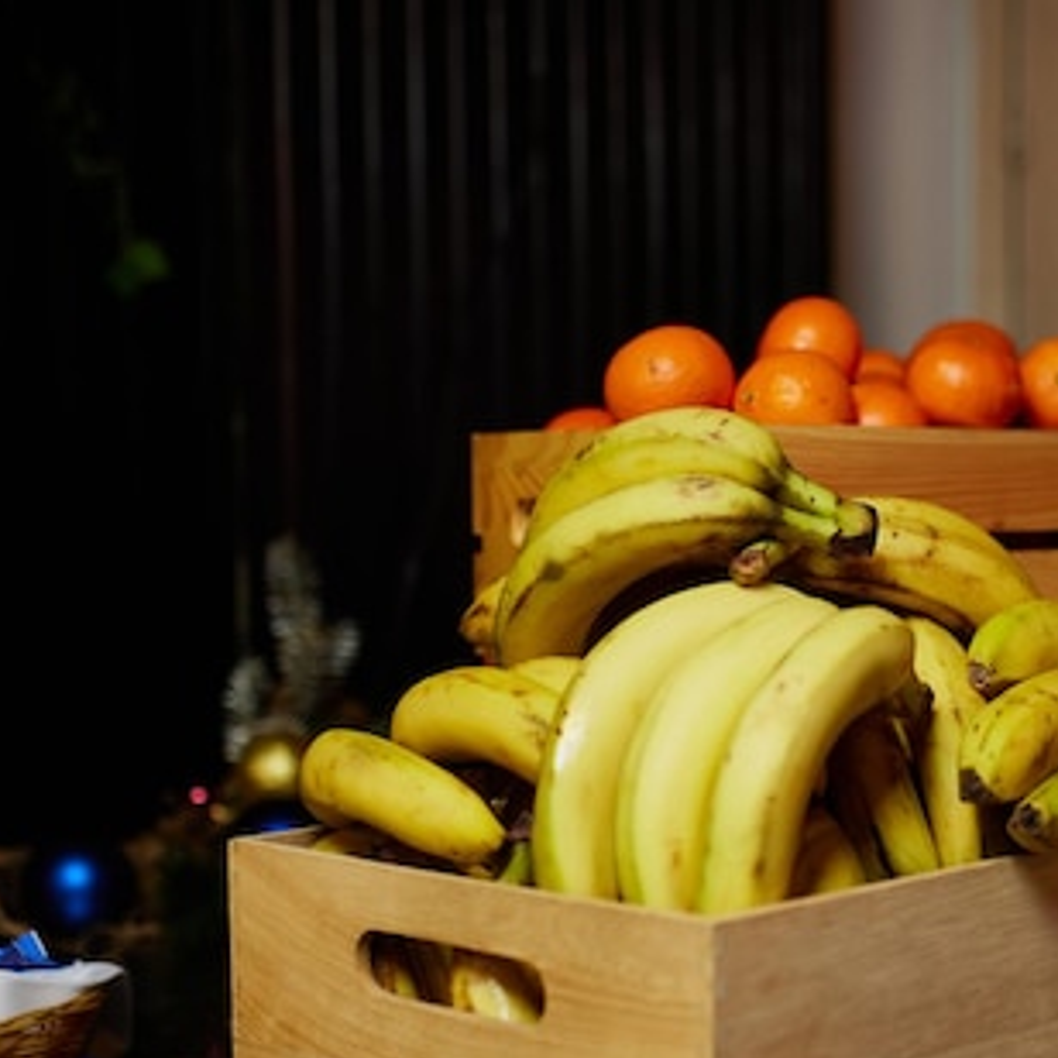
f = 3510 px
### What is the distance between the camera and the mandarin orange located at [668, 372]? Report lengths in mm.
Somewhere near 1924 mm.

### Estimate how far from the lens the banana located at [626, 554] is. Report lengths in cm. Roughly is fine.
Around 155 cm.

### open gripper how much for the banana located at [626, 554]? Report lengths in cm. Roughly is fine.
Just about 4 cm.

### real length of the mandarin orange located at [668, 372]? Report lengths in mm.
Best guess, 69 mm.

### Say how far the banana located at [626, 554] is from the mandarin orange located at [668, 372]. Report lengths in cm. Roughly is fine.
Approximately 40 cm.

